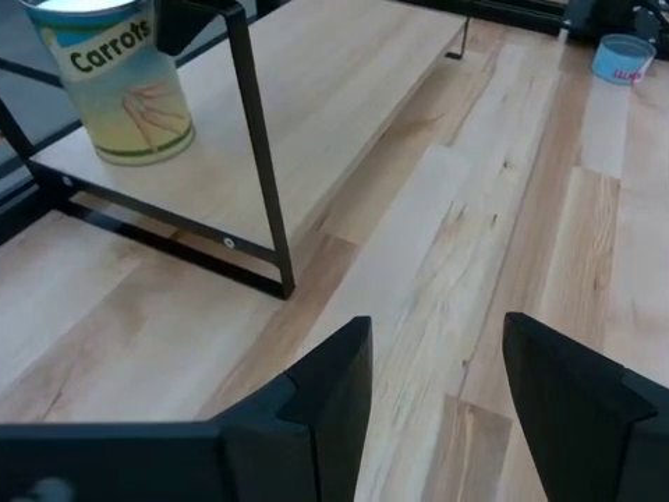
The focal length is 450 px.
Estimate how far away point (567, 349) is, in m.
0.084
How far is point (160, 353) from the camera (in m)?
0.268
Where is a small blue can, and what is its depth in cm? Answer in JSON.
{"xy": [625, 53], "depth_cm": 54.1}
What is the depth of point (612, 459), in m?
0.062
